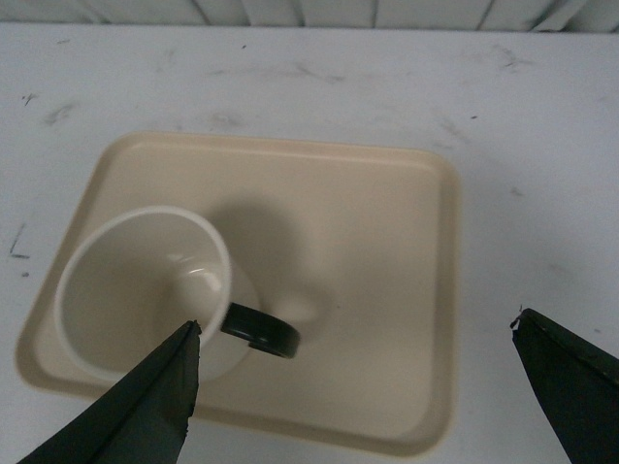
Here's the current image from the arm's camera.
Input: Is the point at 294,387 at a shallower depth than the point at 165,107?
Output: yep
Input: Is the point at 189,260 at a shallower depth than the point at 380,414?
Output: nope
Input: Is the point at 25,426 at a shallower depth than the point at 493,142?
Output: yep
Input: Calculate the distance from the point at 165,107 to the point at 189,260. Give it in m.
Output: 0.174 meters
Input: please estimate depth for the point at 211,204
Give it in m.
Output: 0.317 meters
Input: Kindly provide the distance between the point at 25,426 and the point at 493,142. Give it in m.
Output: 0.408 meters
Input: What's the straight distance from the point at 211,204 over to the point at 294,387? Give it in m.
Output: 0.158 meters
